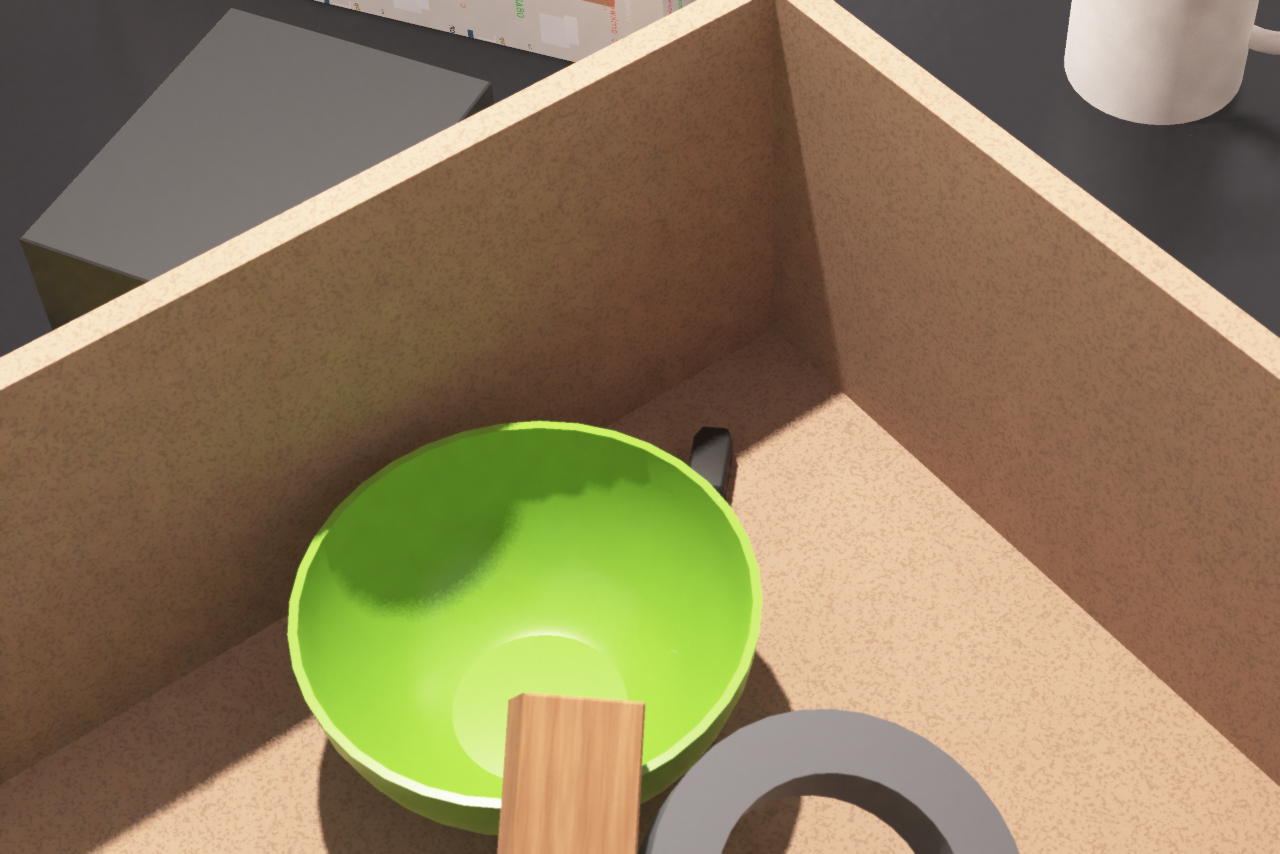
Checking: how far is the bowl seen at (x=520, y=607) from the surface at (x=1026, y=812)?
19cm or so.
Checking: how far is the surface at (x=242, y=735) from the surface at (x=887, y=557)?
24cm or so.
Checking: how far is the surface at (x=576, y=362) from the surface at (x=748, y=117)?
11cm or so.
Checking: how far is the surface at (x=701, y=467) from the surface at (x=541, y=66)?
26cm or so.
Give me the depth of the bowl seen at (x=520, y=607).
The camera is 77cm from the bowl seen at (x=520, y=607).
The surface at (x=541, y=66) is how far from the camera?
It's roughly 98cm from the lens.
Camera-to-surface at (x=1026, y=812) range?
The depth is 72cm.
